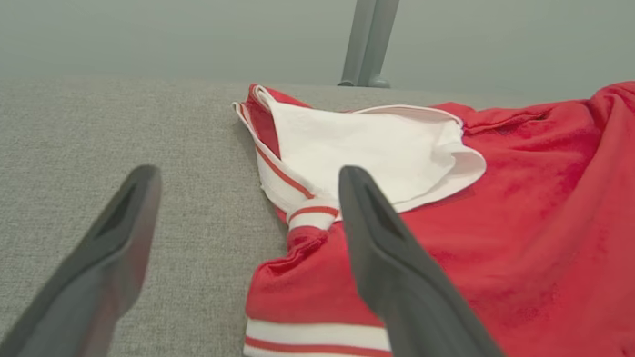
Q1. What's the distance to the garment seen at (563, 223) from the camera position? Report lengths in mm. Just the number.
A1. 269

Q2. Need to know the nearer one: the spot at (447, 186) or the spot at (266, 236).
A2. spot at (266, 236)

Q3. From the camera's point of view, how much farther is the spot at (387, 143) than the spot at (237, 343)? Report lengths in mm. Just the number.
A3. 115

Q4. Distance between the garment seen at (563, 223) and the spot at (447, 186) please
Report lengths in mm. Just the number.
A4. 62

